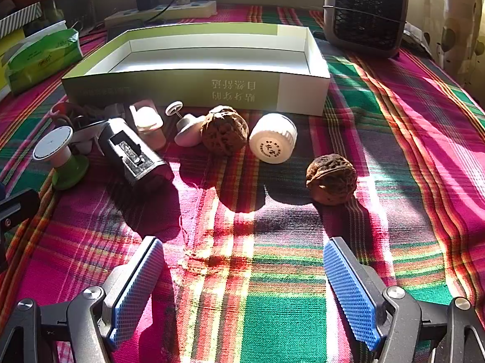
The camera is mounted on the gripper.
<question>how wide would u say the white cap located at (x=274, y=133) is</question>
<answer>2.6 cm</answer>
<question>Which has the larger distance to the camera, the plaid cloth or the small grey fan heater?</question>
<answer>the small grey fan heater</answer>
<question>How far is the plaid cloth located at (x=239, y=337) away from the small grey fan heater located at (x=366, y=0)?</question>
<answer>38.1 cm</answer>
